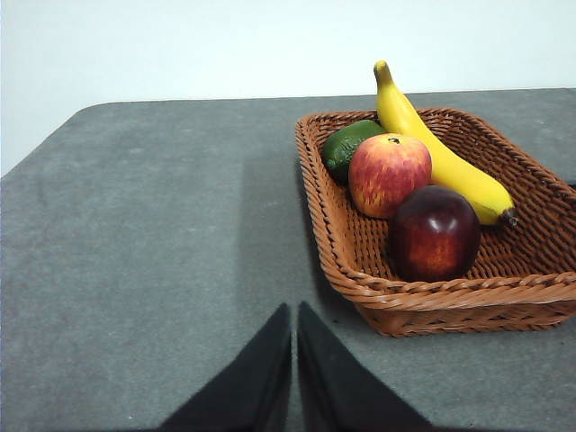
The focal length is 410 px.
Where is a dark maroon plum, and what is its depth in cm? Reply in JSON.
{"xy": [434, 232], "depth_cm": 26.5}
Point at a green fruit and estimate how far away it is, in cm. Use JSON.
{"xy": [346, 145], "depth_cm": 39.1}
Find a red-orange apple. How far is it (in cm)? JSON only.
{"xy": [389, 174], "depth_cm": 32.5}
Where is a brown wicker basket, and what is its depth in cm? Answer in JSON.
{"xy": [423, 298], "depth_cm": 20.9}
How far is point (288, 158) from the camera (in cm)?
49.4
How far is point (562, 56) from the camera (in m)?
0.72
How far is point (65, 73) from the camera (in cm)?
65.2
